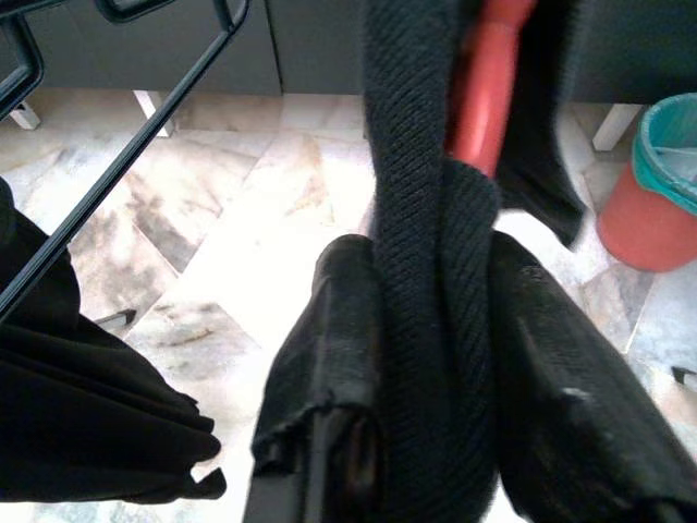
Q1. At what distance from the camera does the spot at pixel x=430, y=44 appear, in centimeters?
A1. 7.1 centimeters

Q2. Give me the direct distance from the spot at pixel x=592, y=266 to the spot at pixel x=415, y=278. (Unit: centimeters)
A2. 100.6 centimeters

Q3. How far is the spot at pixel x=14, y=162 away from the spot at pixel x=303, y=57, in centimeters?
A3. 88.2 centimeters

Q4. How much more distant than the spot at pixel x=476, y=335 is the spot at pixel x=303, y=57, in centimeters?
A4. 75.4 centimeters

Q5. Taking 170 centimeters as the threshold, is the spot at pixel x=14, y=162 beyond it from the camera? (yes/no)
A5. no

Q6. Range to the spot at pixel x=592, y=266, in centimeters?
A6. 93.7 centimeters

